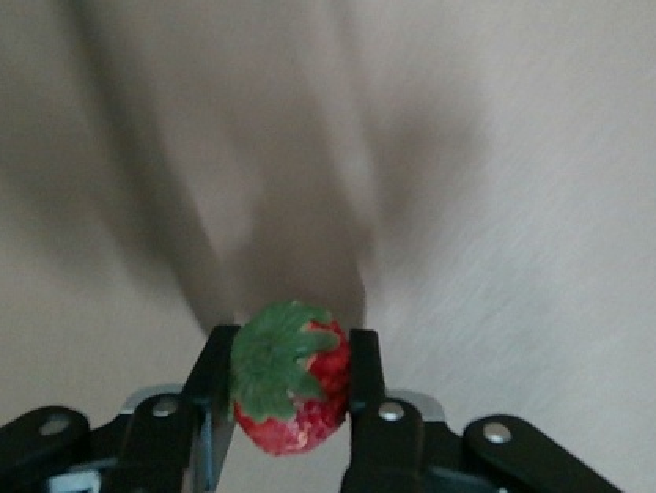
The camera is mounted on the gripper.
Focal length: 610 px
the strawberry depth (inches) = 5.5
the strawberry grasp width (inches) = 1.1
